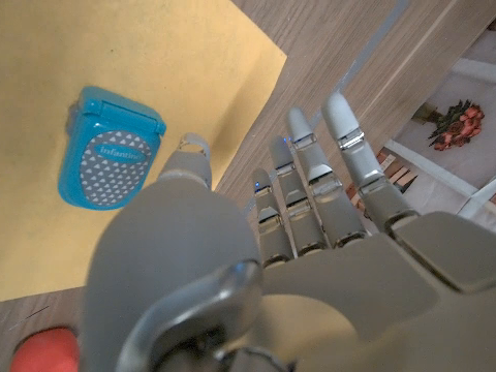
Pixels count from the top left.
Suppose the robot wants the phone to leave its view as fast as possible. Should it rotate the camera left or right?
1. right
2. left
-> 1.
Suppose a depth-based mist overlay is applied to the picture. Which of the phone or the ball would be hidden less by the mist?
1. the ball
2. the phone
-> 2.
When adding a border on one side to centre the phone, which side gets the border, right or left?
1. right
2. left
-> 2.
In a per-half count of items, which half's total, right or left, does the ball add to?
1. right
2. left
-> 2.
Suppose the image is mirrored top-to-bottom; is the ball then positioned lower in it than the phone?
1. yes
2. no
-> 2.
